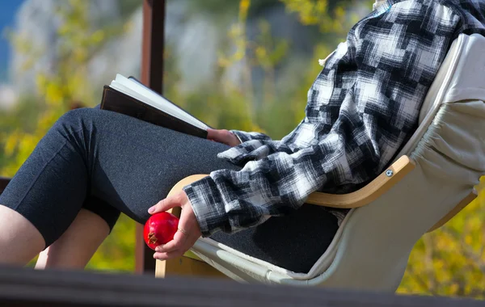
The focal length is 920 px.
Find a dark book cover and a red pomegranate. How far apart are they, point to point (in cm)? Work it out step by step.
Dark book cover: at (145, 112), depth ≈ 178.4 cm
Red pomegranate: at (160, 229), depth ≈ 157.9 cm
Offset across the image ≈ 21.4 cm
Depth offset = 178.4 - 157.9 = 20.5 cm
Total distance = √(offset across the image² + depth offset²) = √(21.4² + 20.5²) = 29.6 cm
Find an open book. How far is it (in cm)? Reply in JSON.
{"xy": [149, 107], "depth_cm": 177.6}
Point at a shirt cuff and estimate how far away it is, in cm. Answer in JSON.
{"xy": [208, 206], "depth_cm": 160.4}
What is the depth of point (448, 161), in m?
1.663
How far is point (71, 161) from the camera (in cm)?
172.3
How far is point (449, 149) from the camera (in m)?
1.647
